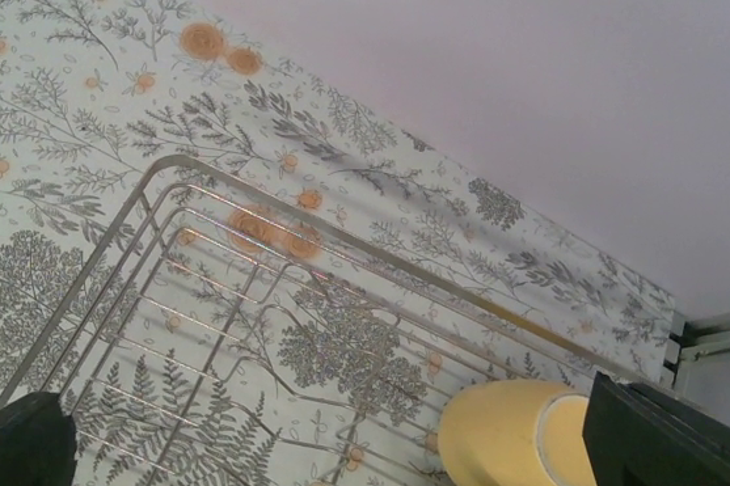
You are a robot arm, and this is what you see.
### The gripper tips — how far from the yellow mug at (514, 457)? Tell me briefly.
approx 26.5 cm

